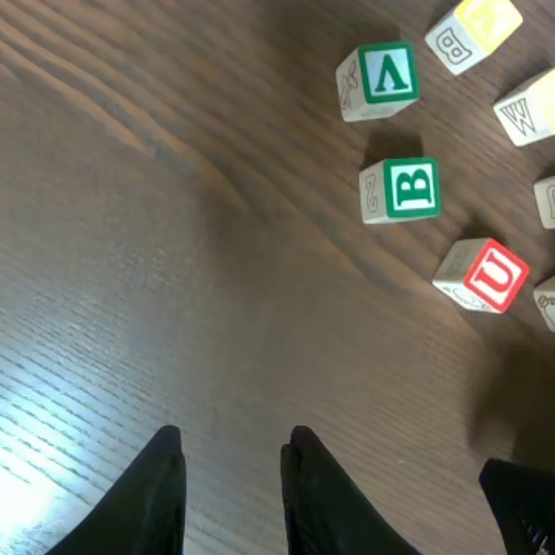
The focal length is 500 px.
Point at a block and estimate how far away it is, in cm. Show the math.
Location: (481, 275)
Endpoints: (449, 254), (513, 297)
Size in pixels = sqrt((513 - 449)^2 + (297 - 254)^2) = 77 px
True size ≈ 4.0 cm
Distance from the camera = focal length * true size / size in pixels = 500 * 4.0 / 77 = 26.0 cm
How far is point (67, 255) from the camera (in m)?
0.259
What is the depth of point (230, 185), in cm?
27.2
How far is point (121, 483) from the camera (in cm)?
7.2
